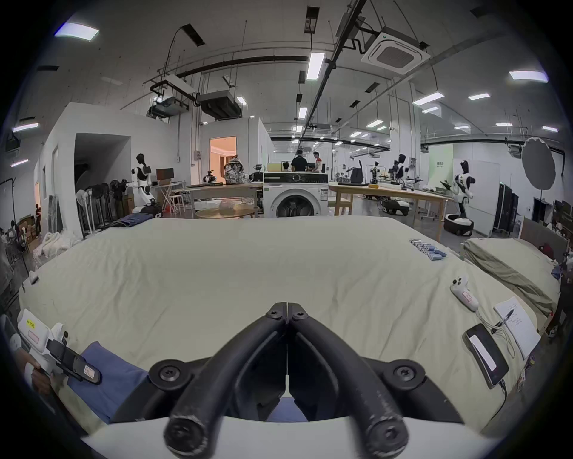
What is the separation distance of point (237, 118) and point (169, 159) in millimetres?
2914

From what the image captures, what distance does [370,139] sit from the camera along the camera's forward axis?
23.214ft

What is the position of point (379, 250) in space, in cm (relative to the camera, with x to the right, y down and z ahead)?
(35.1, 8.0, 57.4)

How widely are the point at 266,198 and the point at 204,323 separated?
4.247 ft

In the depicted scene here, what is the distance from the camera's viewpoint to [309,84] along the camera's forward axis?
575.7 cm

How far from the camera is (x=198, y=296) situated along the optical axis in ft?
1.141

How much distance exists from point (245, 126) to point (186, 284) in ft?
21.657

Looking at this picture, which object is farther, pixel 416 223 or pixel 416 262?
pixel 416 223

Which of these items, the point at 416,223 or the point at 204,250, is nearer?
the point at 204,250

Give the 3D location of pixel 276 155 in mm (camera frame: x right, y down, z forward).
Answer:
(-504, -3703, 7949)

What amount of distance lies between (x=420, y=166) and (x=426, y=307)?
23.116ft

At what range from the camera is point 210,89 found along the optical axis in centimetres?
482.1

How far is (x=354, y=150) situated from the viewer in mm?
7234

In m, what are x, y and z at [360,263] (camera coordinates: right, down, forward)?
(0.233, 0.106, 0.499)

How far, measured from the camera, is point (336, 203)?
1591 mm

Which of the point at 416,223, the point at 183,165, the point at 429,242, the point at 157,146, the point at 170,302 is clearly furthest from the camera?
the point at 183,165

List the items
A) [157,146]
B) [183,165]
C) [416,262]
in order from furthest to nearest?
[183,165] → [157,146] → [416,262]

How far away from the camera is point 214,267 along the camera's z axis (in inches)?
18.62

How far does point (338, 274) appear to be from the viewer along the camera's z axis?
445mm

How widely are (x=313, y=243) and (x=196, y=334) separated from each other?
0.513 metres

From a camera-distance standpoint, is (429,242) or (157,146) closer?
(429,242)

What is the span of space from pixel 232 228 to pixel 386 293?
727mm

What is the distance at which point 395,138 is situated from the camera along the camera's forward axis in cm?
506.1
